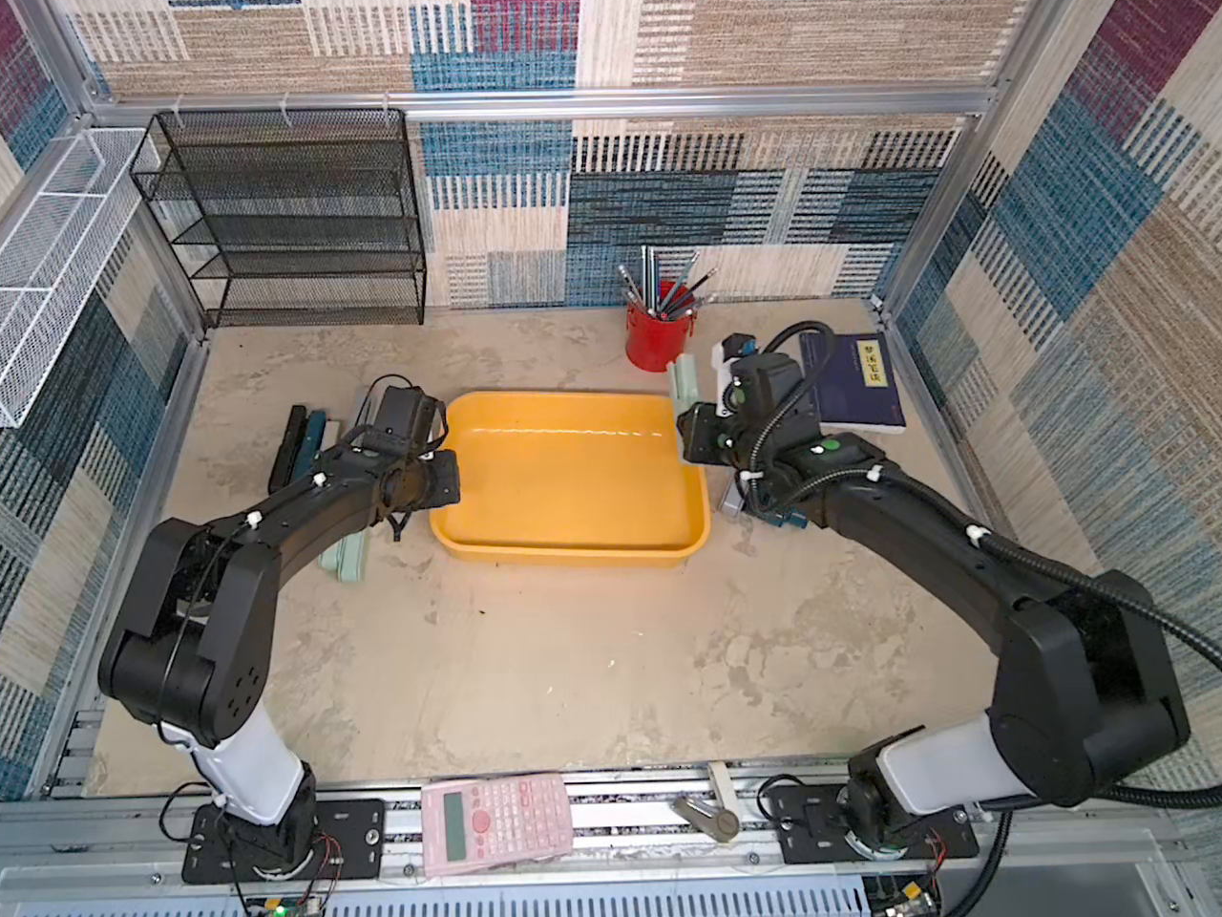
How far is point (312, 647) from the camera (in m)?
0.881
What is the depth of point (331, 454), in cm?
68.8
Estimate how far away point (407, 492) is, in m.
0.736
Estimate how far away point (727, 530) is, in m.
0.978
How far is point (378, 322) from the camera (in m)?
1.225
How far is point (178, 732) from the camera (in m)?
0.505
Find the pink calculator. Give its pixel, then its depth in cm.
(481, 819), 75.1 cm
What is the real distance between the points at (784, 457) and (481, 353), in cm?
61.7
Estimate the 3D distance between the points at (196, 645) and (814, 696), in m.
0.689
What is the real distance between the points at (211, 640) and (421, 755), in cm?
42.7
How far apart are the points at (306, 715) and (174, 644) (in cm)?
40.7
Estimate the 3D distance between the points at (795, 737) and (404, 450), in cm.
54.3
